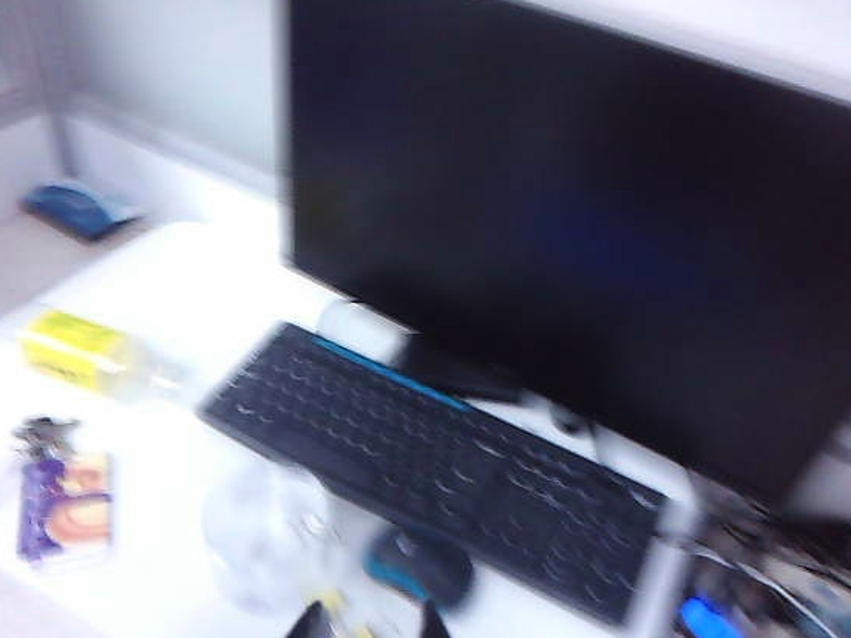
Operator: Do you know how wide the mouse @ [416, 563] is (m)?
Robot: ~0.051 m
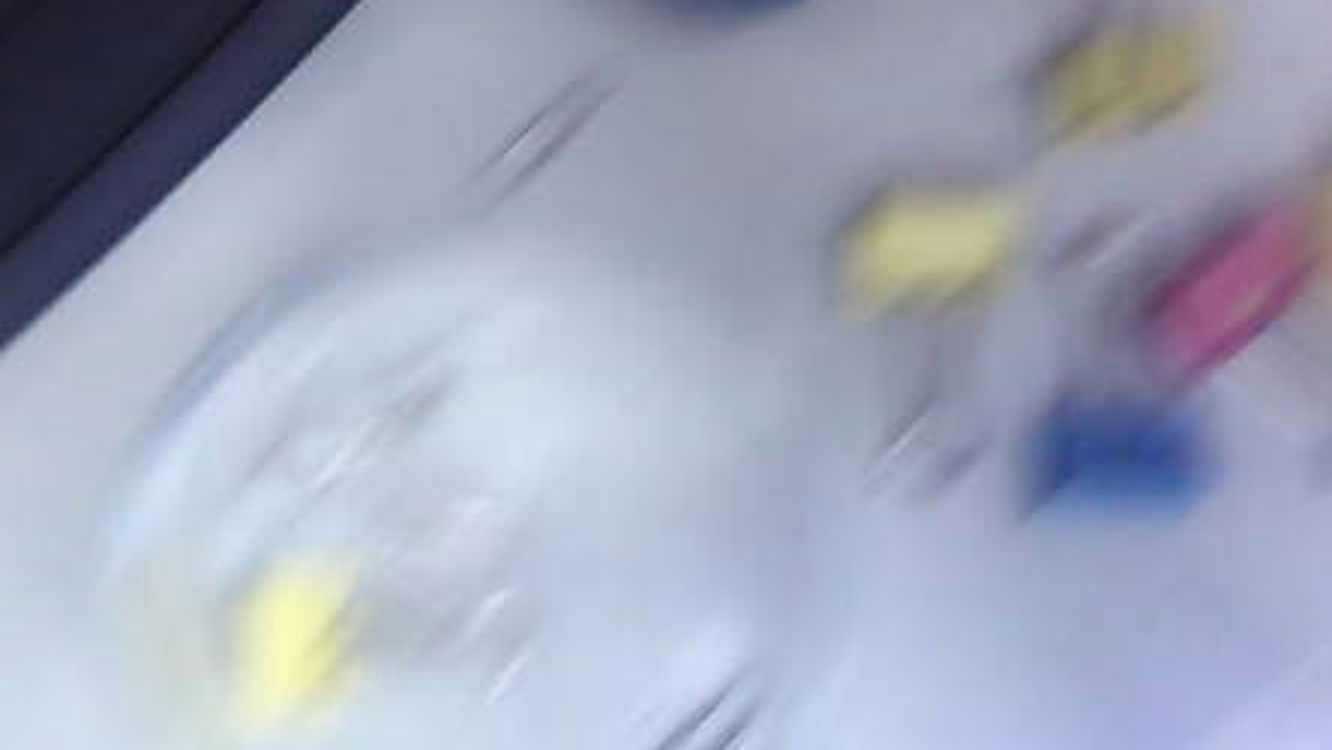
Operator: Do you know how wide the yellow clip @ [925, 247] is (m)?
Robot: ~0.020 m
